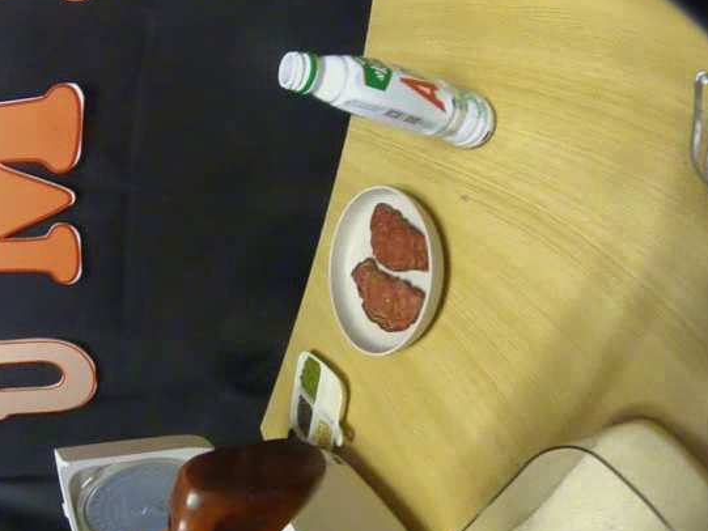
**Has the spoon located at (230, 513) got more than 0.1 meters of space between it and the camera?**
no

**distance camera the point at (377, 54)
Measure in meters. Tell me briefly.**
Somewhere near 0.505 meters.

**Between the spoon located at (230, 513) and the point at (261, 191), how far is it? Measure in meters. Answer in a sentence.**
My estimate is 0.601 meters.

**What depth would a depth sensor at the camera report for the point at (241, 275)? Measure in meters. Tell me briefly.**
About 0.689 meters.

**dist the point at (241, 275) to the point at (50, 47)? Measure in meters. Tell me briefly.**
Roughly 0.508 meters in a straight line.

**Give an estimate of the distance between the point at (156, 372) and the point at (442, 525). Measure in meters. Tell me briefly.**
About 0.600 meters apart.

